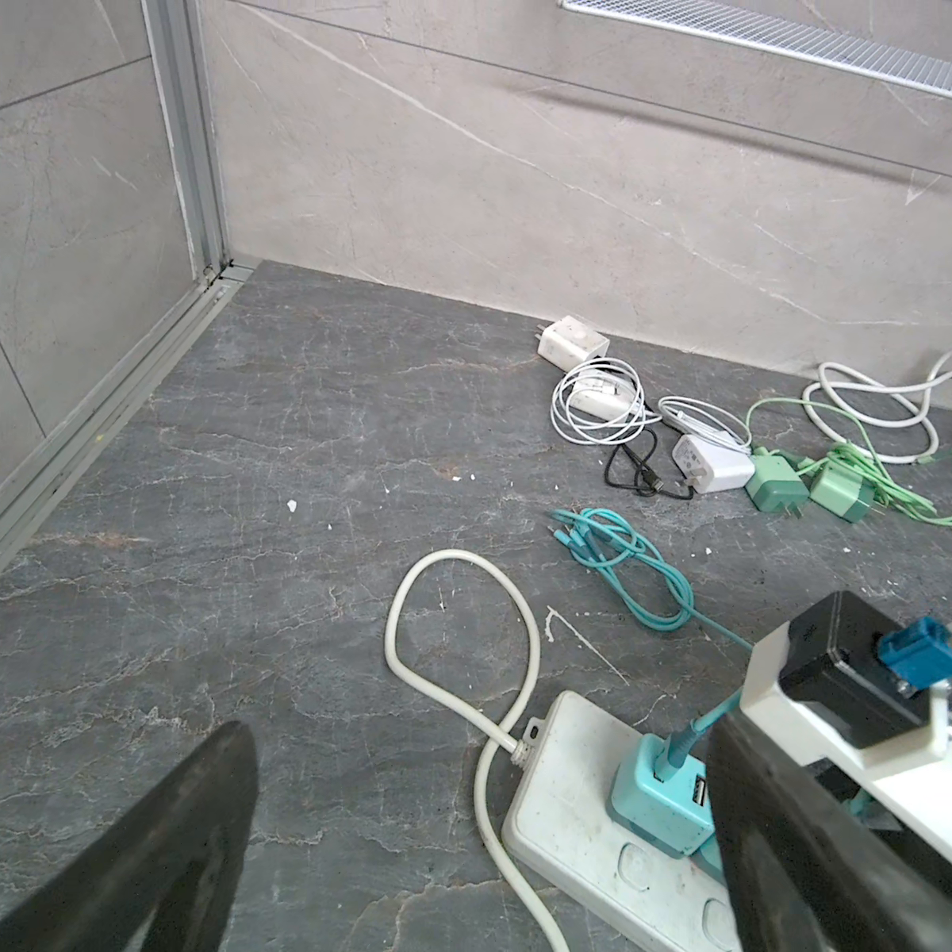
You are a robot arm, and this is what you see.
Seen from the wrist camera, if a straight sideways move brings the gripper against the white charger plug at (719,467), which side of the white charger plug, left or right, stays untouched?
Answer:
right
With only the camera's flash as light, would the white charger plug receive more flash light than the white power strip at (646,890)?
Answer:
no
